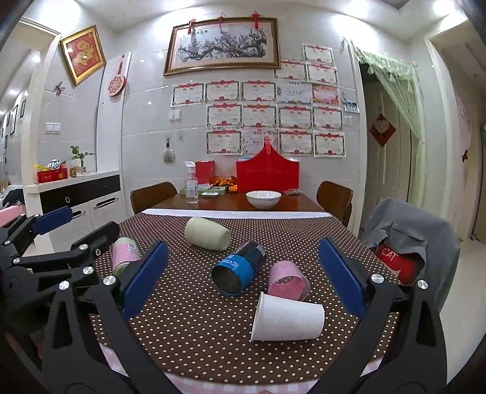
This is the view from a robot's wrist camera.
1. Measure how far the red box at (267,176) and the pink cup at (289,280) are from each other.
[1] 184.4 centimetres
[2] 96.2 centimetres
[2]
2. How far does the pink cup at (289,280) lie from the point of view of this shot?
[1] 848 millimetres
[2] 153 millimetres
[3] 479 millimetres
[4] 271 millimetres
[4]
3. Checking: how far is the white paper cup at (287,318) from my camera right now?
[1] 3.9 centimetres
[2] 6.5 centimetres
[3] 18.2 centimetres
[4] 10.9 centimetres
[3]
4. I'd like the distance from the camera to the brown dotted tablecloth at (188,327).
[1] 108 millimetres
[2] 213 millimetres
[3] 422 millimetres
[2]
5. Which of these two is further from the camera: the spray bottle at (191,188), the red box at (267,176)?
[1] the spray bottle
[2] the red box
[2]
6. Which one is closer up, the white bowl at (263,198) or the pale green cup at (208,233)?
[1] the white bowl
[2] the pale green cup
[2]
